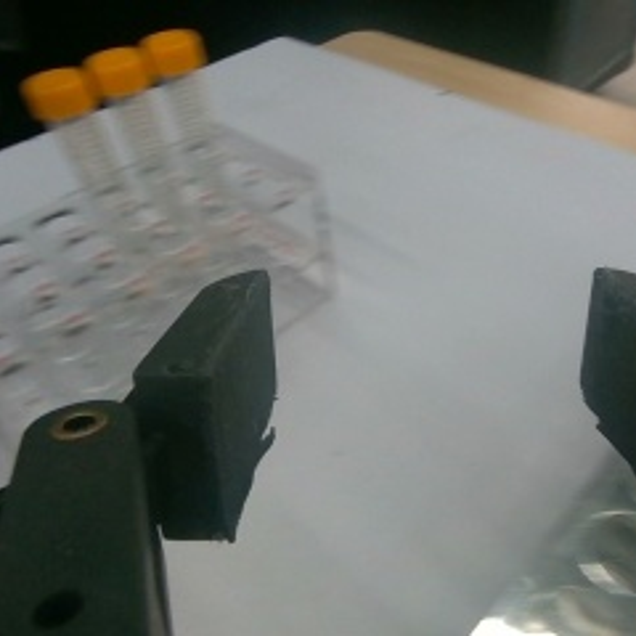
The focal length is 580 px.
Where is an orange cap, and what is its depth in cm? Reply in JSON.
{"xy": [56, 91], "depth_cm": 20.6}
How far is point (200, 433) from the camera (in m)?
0.072
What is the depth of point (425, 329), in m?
0.279
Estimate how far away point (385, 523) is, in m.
0.212
